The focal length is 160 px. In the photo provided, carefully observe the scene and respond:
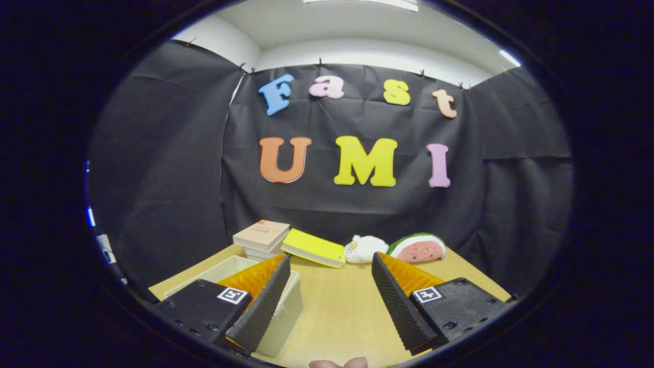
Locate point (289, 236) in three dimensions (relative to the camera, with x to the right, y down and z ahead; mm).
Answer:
(-172, 230, 626)

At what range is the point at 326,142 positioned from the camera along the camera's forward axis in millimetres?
952

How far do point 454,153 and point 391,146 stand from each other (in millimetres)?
474

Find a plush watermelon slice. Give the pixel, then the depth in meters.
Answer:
[418, 248], 0.588 meters

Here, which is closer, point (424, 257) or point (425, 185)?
point (424, 257)

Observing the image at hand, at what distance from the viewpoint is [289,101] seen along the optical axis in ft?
3.17

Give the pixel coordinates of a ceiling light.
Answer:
(510, 58)

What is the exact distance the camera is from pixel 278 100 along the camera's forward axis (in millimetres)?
967

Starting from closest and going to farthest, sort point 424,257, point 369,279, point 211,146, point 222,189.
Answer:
1. point 369,279
2. point 424,257
3. point 211,146
4. point 222,189

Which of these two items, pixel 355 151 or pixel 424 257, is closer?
pixel 424 257

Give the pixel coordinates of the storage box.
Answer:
(286, 306)

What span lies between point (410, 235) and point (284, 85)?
1.36 meters

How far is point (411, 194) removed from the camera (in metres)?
0.90

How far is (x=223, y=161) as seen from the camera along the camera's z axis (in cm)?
93.5

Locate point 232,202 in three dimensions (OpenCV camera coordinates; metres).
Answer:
(-0.674, 0.119, 0.973)

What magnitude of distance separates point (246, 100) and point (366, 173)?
1.10 m

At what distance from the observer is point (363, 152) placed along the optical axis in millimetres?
930

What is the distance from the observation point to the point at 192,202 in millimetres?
699

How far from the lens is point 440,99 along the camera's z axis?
0.83 metres

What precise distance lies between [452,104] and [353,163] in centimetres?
97.2

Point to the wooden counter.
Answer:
(337, 312)
